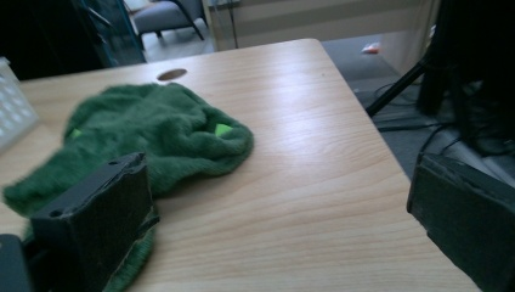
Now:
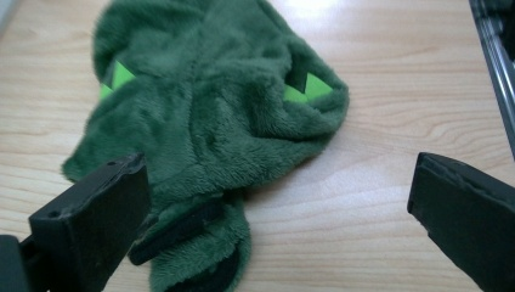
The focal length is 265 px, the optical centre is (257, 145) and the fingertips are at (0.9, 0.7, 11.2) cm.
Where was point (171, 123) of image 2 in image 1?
[101, 154]
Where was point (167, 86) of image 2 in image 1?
[103, 135]
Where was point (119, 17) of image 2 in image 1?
[86, 107]
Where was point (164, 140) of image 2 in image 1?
[92, 164]
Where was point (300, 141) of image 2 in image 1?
[201, 157]
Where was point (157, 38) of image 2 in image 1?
[108, 115]
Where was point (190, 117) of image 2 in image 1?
[116, 150]
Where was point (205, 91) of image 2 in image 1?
[131, 134]
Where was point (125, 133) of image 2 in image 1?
[64, 162]
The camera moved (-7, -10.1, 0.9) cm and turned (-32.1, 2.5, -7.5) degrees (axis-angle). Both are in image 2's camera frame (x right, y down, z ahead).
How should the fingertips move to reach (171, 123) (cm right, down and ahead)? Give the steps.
In image 1: (101, 154)
Lens distortion: small
With the camera's turn undone = (101, 154) rotated by (32.1, -2.5, 7.5) degrees = (65, -39)
Disparity in y = -39 - 123 = -162 px
Pixels from centre = -39 - 145 = -184 px
Depth = (focal length * move down - pixels from centre * move ahead) / disparity = (265 * (-10.1) - (-184) * 0.9) / (-162) = (-2676.5 - (-165.6)) / (-162) = -2510.9 / (-162) = 15.5 cm
Right of the camera = (x - centre x) * depth / focal length = (171 - 257) * 15.5 / 265 = -5.0 cm
Down from the camera = (y - centre y) * depth / focal length = (123 - 145) * 15.5 / 265 = -1.3 cm
Offset = (right, down, depth) - fingertips = (-5.0, -1.3, 15.5) - (0.9, 0.7, 11.2) = (-5.9, -2.0, 4.3) cm
Between the fingers? no
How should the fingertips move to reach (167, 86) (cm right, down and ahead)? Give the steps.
In image 1: (103, 135)
Lens distortion: small
With the camera's turn undone = (103, 135) rotated by (32.1, -2.5, 7.5) degrees = (62, -68)
Disparity in y = -68 - 86 = -154 px
Pixels from centre = -68 - 145 = -213 px
Depth = (focal length * move down - pixels from centre * move ahead) / disparity = (265 * (-10.1) - (-213) * 0.9) / (-154) = (-2676.5 - (-191.7)) / (-154) = -2484.8 / (-154) = 16.1 cm
Right of the camera = (x - centre x) * depth / focal length = (167 - 257) * 16.1 / 265 = -5.5 cm
Down from the camera = (y - centre y) * depth / focal length = (86 - 145) * 16.1 / 265 = -3.6 cm
Offset = (right, down, depth) - fingertips = (-5.5, -3.6, 16.1) - (0.9, 0.7, 11.2) = (-6.4, -4.3, 4.9) cm
Between the fingers? no
